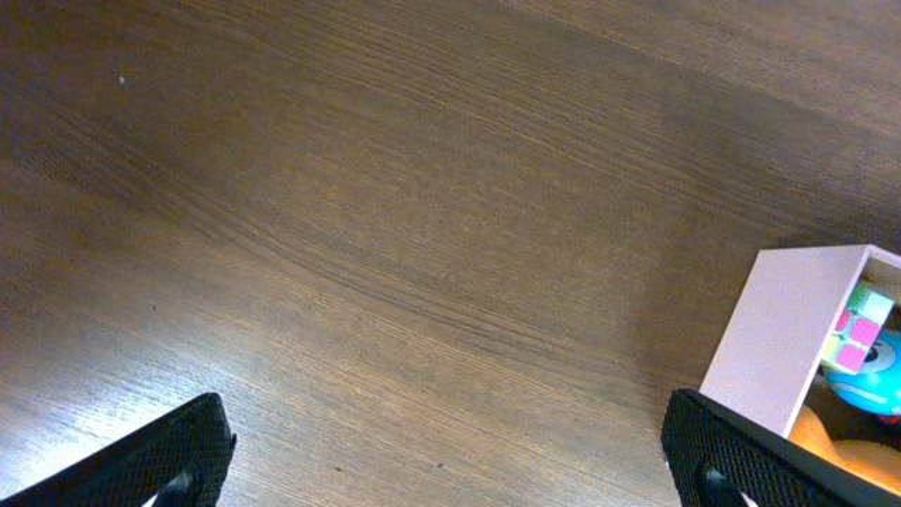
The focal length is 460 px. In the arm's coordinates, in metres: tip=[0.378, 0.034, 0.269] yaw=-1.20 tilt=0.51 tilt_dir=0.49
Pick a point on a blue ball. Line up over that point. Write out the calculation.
Blue ball: at (867, 389)
Going straight down, the gripper lands at: (472, 314)
Error right in the image ≈ 0.270 m
Error up in the image ≈ -0.043 m
Image right, in the arm's axes = (cos(yaw), sin(yaw)) = (cos(-1.20), sin(-1.20)) = (0.362, -0.932)
Image up, in the arm's axes = (-sin(yaw), cos(yaw)) = (0.932, 0.362)
Move = error right × image right + error up × image up = 0.270 × (0.362, -0.932) + (-0.043) × (0.932, 0.362) = (0.058, -0.267) m
Goal = tip + move = (0.378, 0.034) + (0.058, -0.267) = (0.436, -0.233) m
Distance to move = √(0.058² + (-0.267)²) = 0.273 m
Already lined up (within 0.02 m)? 0.273 ≥ 0.02, so no
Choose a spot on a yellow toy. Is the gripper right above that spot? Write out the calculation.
Yellow toy: at (870, 459)
Going straight down, the gripper lands at: (472, 314)
Error right in the image ≈ 0.271 m
Error up in the image ≈ -0.089 m
Image right, in the arm's axes = (cos(yaw), sin(yaw)) = (cos(-1.20), sin(-1.20)) = (0.362, -0.932)
Image up, in the arm's axes = (-sin(yaw), cos(yaw)) = (0.932, 0.362)
Move = error right × image right + error up × image up = 0.271 × (0.362, -0.932) + (-0.089) × (0.932, 0.362) = (0.015, -0.285) m
Goal = tip + move = (0.378, 0.034) + (0.015, -0.285) = (0.393, -0.251) m
Distance to move = √(0.015² + (-0.285)²) = 0.285 m
Lined up (within 0.02 m)? 0.285 ≥ 0.02, so no
